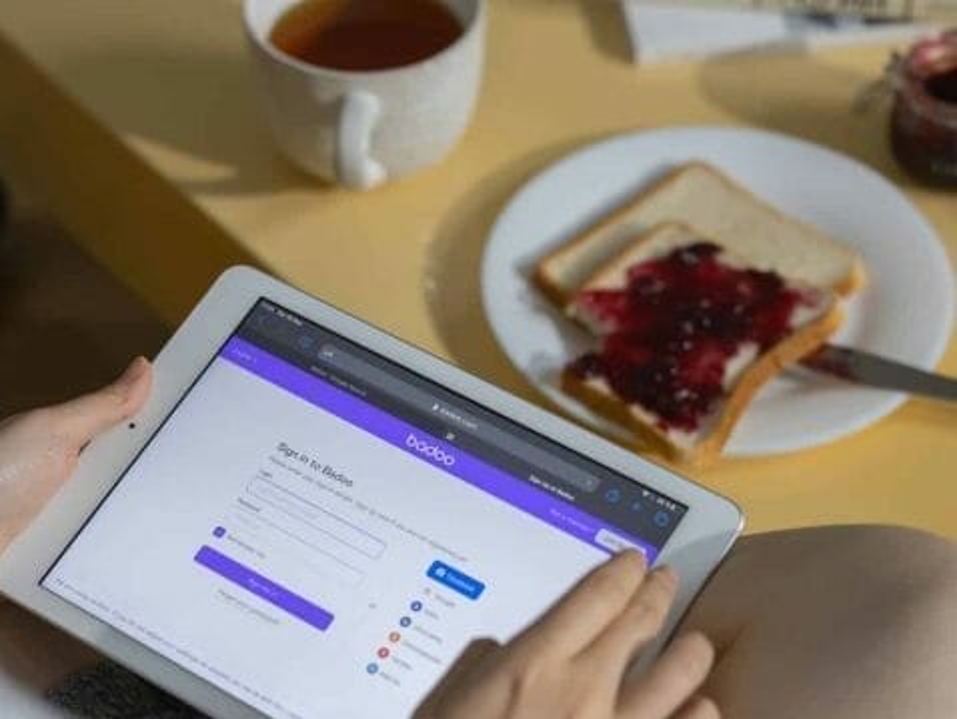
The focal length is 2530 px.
* **the slice of toast at (709,221) longest visible dimension (cm):** 13.7
* **depth at the slice of toast at (709,221) (cm):** 111.1
* **sensor-to-tablet at (331,527) distance (cm):** 95.7
